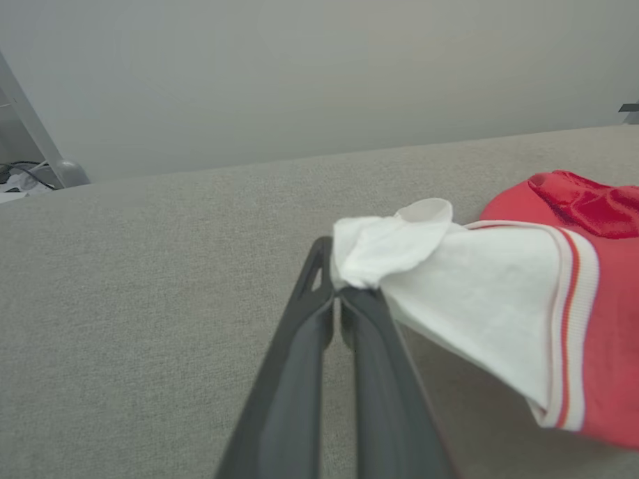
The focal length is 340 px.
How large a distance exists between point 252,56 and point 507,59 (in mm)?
449

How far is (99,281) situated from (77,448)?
12.6 cm

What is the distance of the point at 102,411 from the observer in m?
0.22

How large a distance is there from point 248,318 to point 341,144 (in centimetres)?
48.3

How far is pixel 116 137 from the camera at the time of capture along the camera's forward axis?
1.889ft

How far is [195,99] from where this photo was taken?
1.802ft

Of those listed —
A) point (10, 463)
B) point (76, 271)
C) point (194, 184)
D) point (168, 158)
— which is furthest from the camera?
point (168, 158)

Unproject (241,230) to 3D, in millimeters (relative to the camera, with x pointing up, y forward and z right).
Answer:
(9, 321, -73)

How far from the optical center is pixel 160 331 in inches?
9.99

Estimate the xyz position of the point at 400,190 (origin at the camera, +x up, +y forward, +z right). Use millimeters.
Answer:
(53, 361, 86)

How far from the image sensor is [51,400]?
0.22 meters

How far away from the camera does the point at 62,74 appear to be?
1.592 ft

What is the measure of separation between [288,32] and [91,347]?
0.48m

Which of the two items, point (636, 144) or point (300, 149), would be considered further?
point (300, 149)

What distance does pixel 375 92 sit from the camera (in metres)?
0.59

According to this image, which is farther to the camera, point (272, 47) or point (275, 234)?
point (272, 47)

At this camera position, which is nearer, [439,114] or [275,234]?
[275,234]

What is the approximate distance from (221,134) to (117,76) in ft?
0.58

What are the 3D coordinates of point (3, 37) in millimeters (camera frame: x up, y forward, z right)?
(277, 435, -433)

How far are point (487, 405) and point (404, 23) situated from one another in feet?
1.75

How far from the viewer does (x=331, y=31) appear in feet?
1.66

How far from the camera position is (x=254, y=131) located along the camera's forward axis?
612mm

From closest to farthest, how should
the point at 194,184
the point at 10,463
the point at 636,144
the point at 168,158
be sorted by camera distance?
the point at 10,463, the point at 194,184, the point at 636,144, the point at 168,158
